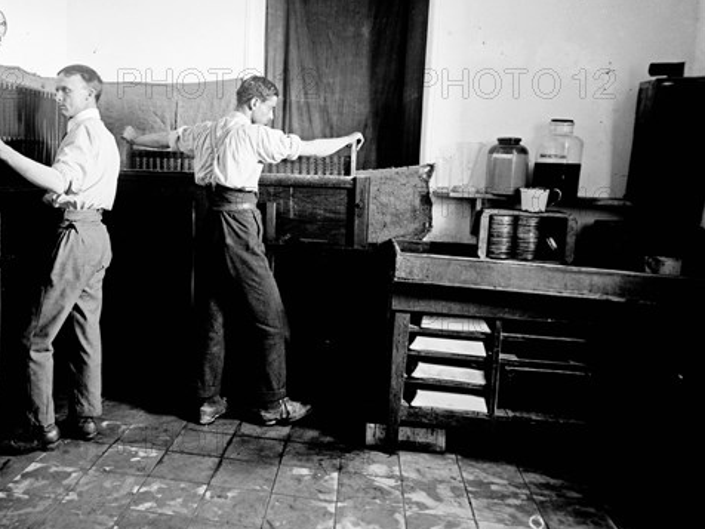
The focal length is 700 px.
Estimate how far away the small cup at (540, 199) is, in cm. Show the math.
Opposite edges: (518, 199), (561, 199)
Physical span ≈ 23.1 cm
Span in the image = 561 − 518 = 43 px
Depth = focal length × physical span ÷ span in the image = 700 × 23.1 ÷ 43 = 376.0 cm
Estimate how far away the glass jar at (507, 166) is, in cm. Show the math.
Opposite edges: (506, 137), (506, 195)
Physical span ≈ 36.0 cm
Span in the image = 195 − 137 = 58 px
Depth = focal length × physical span ÷ span in the image = 700 × 36.0 ÷ 58 = 434.5 cm
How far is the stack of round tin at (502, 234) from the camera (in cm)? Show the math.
Opposite edges: (502, 213), (498, 259)
Physical span ≈ 24.6 cm
Span in the image = √((502 − 498)² + (259 − 213)²) = 46 px
Depth = focal length × physical span ÷ span in the image = 700 × 24.6 ÷ 46 = 374.3 cm
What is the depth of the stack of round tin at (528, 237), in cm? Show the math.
Opposite edges: (528, 214), (526, 261)
Physical span ≈ 25.0 cm
Span in the image = √((528 − 526)² + (261 − 214)²) = 47 px
Depth = focal length × physical span ÷ span in the image = 700 × 25.0 ÷ 47 = 372.3 cm
